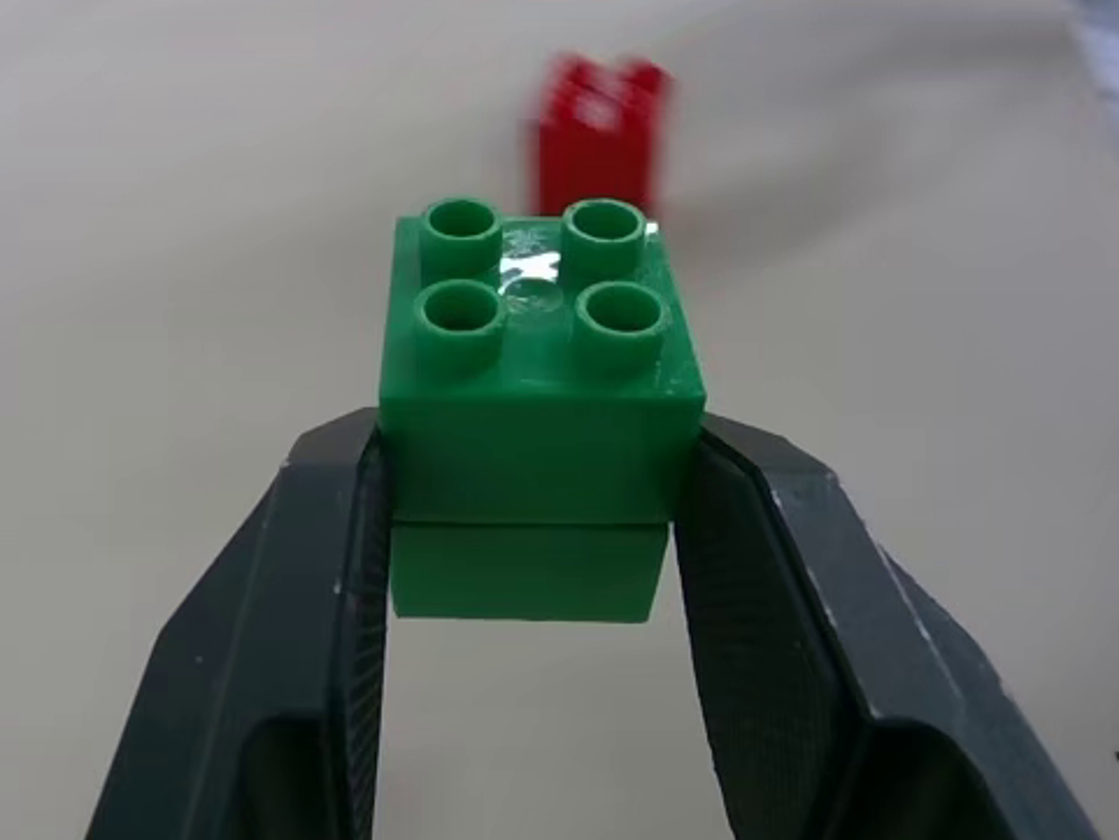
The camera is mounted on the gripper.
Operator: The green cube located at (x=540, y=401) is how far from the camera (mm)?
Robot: Approximately 89 mm.
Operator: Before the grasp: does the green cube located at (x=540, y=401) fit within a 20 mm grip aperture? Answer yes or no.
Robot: No.
